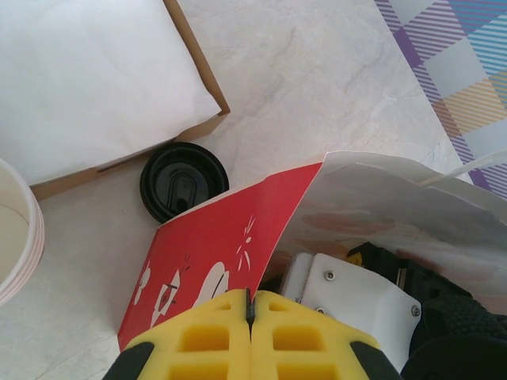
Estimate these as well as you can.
From the wrist camera's view, which side of the black lid faces away from the gripper: left or right?
left
If the gripper needs to retreat from the black lid, does it go left or right from the camera's viewpoint?
right
